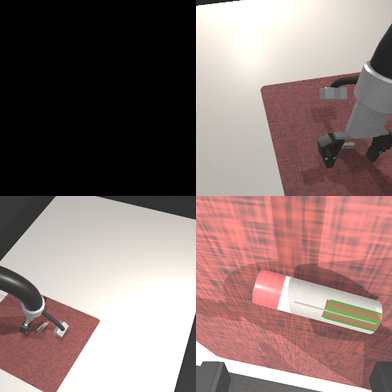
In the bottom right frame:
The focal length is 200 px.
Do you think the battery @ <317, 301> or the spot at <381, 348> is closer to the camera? The battery @ <317, 301>.
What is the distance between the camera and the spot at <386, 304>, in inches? About 3.5 in.
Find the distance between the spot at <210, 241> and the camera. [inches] About 3.0 in.
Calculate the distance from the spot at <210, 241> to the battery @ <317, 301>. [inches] About 1.8 in.
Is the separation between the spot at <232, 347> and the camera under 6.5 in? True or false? False.
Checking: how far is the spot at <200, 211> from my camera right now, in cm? About 6.5 cm.
